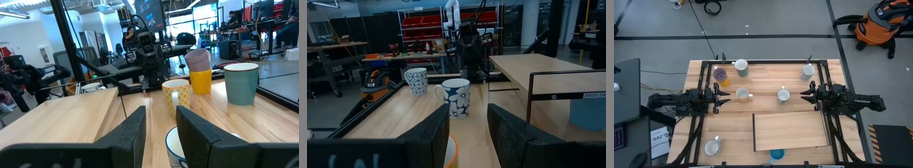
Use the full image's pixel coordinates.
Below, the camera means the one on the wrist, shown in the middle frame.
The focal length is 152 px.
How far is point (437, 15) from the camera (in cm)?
364.1
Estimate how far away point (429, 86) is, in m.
0.767
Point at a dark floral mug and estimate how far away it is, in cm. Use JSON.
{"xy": [456, 97], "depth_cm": 42.1}
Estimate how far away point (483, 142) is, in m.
0.357
